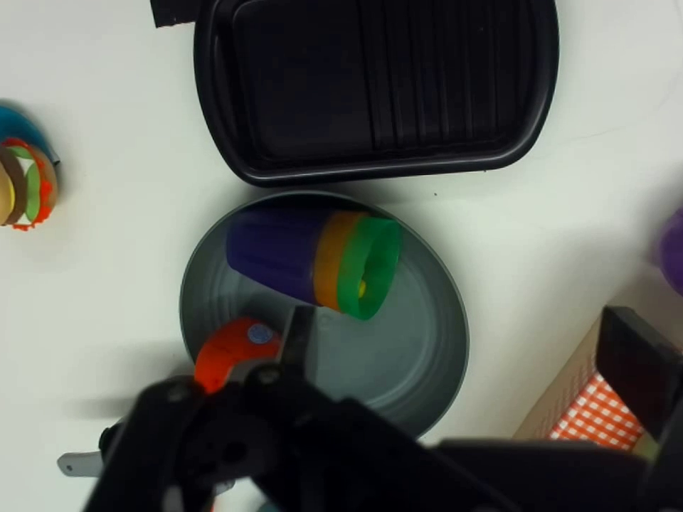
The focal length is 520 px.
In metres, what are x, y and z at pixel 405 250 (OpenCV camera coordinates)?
(0.051, -0.004, 0.415)

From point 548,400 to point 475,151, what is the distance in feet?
0.68

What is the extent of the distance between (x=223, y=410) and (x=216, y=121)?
328 millimetres

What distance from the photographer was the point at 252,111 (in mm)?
422

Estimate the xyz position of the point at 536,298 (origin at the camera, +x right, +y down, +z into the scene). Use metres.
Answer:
(0.157, 0.034, 0.417)

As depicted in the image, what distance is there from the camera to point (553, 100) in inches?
14.48

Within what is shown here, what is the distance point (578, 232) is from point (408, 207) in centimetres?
13.0

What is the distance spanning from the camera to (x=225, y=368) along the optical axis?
1.400 feet

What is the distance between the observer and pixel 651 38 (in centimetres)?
34.3

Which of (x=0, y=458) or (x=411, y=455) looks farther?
(x=0, y=458)

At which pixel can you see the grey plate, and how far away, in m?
(388, 355), 0.460 m

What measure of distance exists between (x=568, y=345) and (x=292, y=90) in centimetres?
30.2

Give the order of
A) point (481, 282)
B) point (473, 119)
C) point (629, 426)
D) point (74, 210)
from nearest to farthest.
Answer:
point (629, 426)
point (473, 119)
point (481, 282)
point (74, 210)

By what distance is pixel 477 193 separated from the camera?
0.40 m

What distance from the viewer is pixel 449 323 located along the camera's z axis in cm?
42.2

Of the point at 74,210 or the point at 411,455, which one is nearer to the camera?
the point at 411,455

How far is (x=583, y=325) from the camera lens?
1.360 ft

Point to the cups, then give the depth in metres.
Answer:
[313,259], 0.374 metres

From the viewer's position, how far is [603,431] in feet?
1.11
